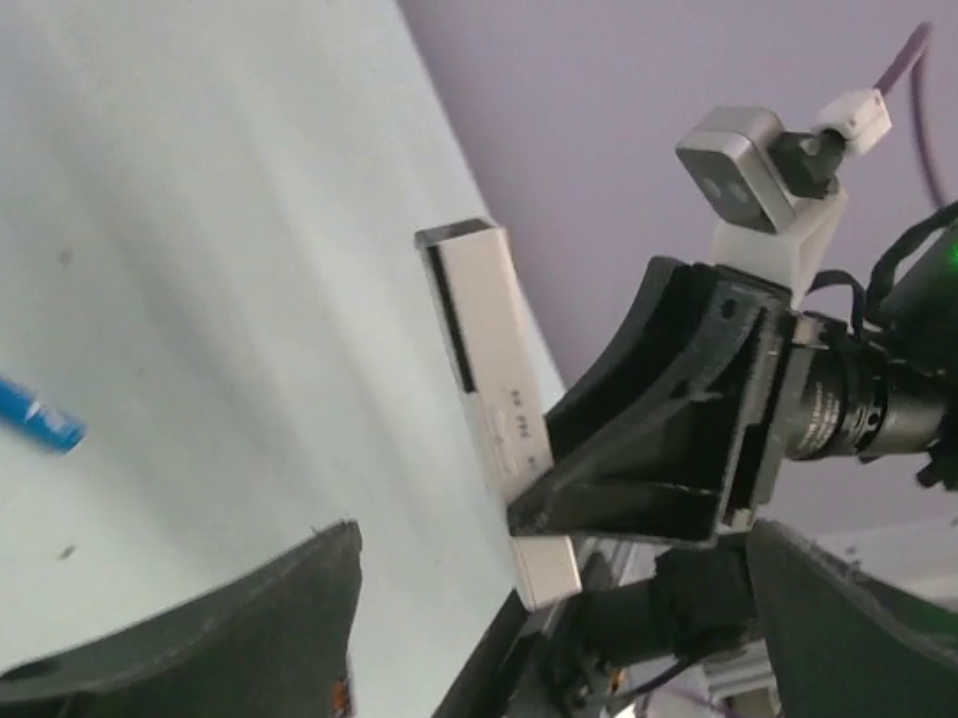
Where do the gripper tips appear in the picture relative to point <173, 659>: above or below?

above

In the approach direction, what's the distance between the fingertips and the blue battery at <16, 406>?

5.4 centimetres

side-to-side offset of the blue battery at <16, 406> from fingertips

16.1 centimetres left

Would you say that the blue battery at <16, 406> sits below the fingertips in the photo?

no

